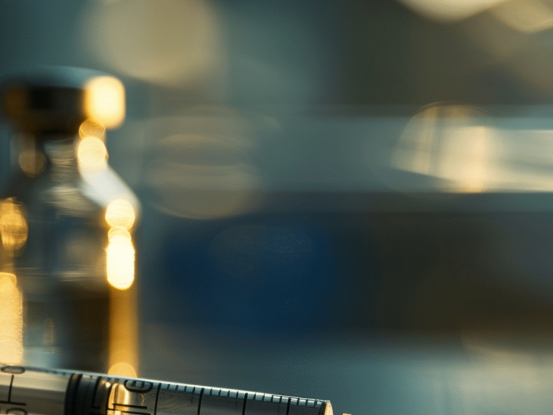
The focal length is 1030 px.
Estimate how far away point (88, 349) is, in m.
0.194
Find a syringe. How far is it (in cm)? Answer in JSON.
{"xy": [48, 398], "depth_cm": 15.3}
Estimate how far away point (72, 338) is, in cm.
19.4
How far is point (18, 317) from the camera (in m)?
0.200
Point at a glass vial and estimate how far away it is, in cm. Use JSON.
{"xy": [61, 229], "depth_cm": 20.0}
